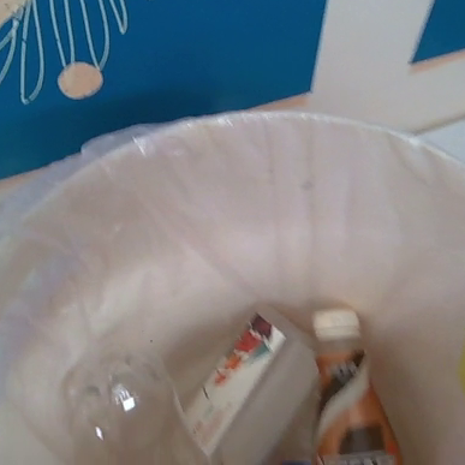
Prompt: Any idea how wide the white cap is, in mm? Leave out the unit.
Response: 20

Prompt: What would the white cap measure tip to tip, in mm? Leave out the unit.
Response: 31

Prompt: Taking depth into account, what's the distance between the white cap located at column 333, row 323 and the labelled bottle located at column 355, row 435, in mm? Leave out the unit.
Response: 67

